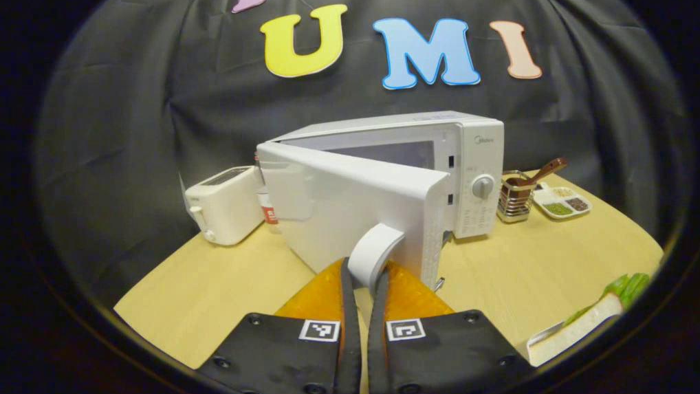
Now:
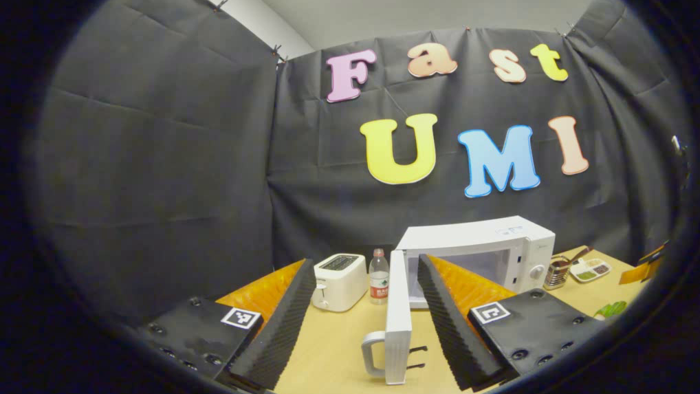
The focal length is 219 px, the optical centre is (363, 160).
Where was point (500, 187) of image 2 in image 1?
[429, 79]
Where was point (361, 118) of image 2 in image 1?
[264, 20]
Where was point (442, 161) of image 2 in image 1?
[354, 52]
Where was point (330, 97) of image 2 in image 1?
[235, 9]
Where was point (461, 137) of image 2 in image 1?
[376, 25]
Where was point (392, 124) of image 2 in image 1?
[295, 18]
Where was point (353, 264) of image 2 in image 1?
[237, 176]
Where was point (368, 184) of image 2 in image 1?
[265, 85]
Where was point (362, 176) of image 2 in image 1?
[260, 75]
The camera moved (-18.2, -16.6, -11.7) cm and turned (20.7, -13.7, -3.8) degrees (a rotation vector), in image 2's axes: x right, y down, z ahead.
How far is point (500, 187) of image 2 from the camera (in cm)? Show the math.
In image 1: (429, 79)
Lens distortion: too large to triangulate
Estimated depth ≈ 81.1 cm
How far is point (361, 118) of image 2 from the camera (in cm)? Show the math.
In image 1: (264, 20)
Lens distortion: too large to triangulate
Estimated depth ≈ 105.1 cm
